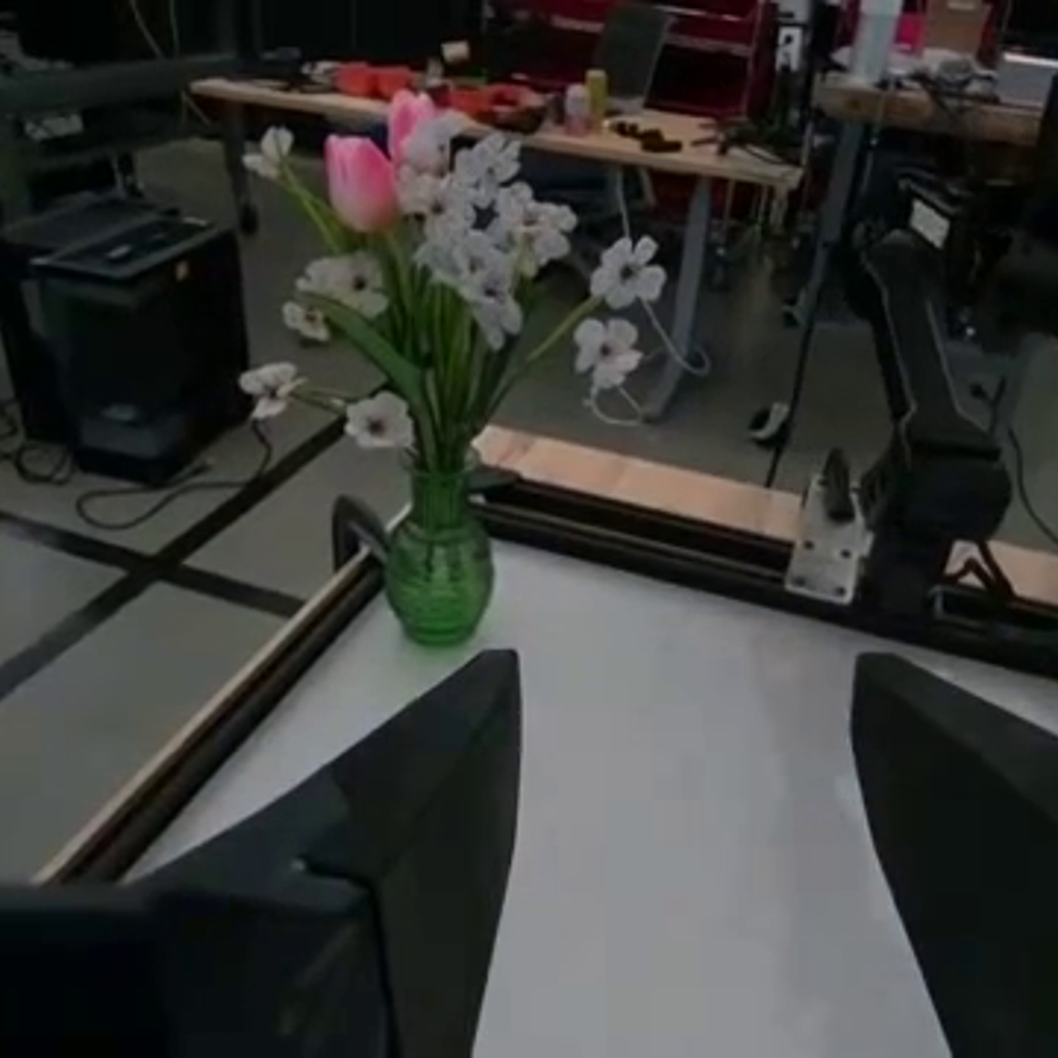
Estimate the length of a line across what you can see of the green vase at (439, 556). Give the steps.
Physical size ≈ 6.7 cm
Edge pixels: (389, 556), (492, 556)
Size in pixels = 492 - 389 = 103 px
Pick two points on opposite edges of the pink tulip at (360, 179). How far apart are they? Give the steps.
Physical size ≈ 4.2 cm
Edge pixels: (356, 139), (367, 232)
Size in pixels = √((367 - 356)² + (232 - 139)²) = 94 px
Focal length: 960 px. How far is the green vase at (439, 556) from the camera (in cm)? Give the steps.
Depth = focal length · physical size / size in pixels = 960 · 6.7 / 103 = 62.4 cm
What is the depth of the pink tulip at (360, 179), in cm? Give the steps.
Depth = focal length · physical size / size in pixels = 960 · 4.2 / 94 = 42.9 cm
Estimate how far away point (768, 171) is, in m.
2.57
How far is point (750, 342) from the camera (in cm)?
361.7
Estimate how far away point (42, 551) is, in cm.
210.9
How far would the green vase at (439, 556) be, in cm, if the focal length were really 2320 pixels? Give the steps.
Depth = focal length · physical size / size in pixels = 2320 · 6.7 / 103 = 150.9 cm
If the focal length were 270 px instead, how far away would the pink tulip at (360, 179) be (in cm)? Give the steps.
Depth = focal length · physical size / size in pixels = 270 · 4.2 / 94 = 12.1 cm
